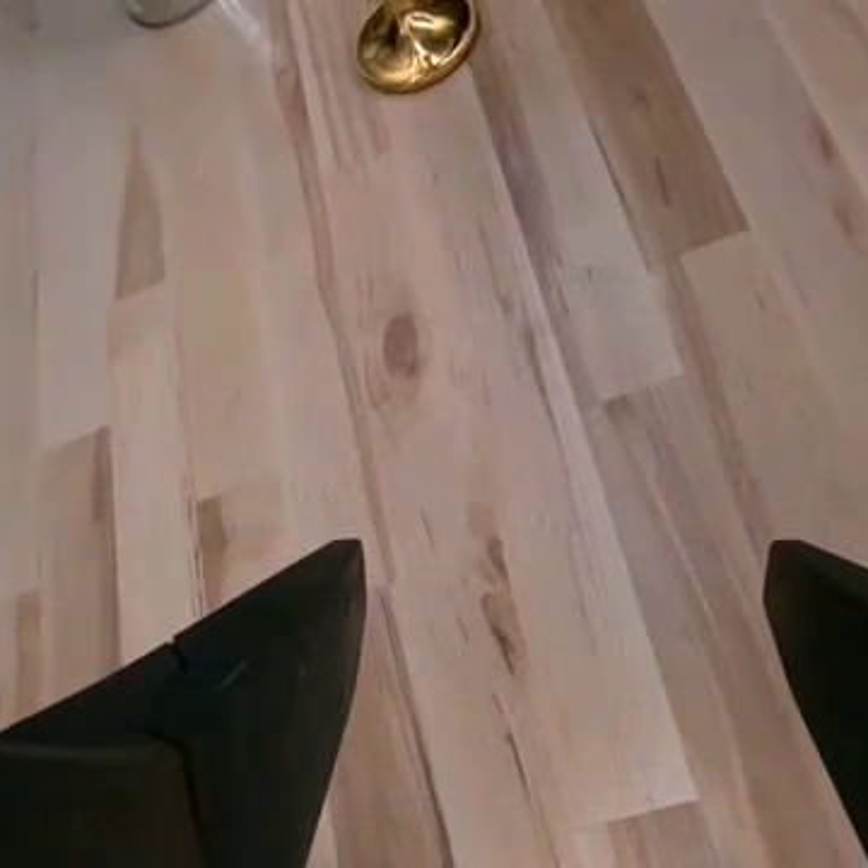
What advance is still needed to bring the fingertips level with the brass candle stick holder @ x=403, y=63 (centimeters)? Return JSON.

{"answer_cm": 34.2}

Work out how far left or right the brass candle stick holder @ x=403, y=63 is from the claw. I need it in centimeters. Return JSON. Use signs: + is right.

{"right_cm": -6.5}

